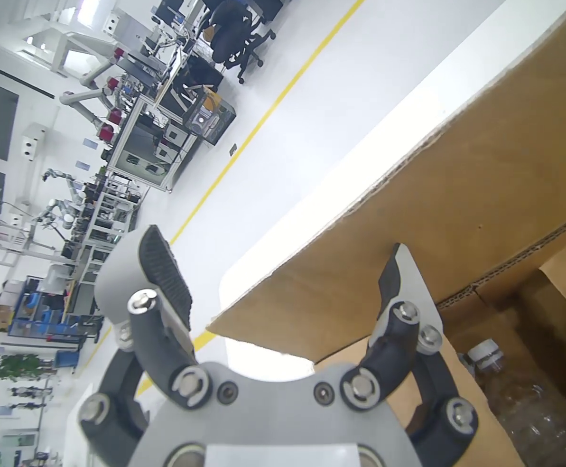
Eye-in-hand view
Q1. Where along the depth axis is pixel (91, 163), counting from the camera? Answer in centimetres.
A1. 490.8

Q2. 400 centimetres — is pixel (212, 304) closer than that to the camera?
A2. Yes

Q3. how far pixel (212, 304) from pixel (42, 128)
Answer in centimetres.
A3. 621.1

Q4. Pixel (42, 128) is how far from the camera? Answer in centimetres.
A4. 449.8

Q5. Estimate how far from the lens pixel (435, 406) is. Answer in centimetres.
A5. 6.8

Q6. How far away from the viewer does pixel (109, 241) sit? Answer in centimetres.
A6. 412.0

